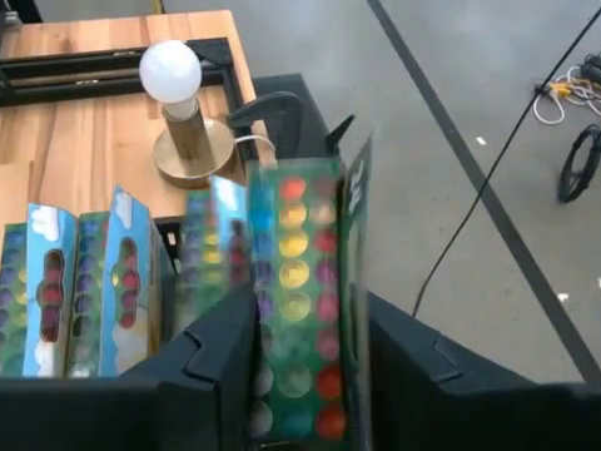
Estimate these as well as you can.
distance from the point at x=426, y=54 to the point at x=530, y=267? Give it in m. 1.26m.
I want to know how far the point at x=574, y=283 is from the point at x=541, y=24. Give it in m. 1.77m.
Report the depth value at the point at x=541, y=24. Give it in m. 2.51m.
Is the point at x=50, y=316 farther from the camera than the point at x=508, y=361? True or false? False.
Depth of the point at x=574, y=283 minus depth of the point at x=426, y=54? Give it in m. -0.69m.
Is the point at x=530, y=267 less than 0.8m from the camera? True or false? False.
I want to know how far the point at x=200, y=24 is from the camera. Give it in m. 0.63m.
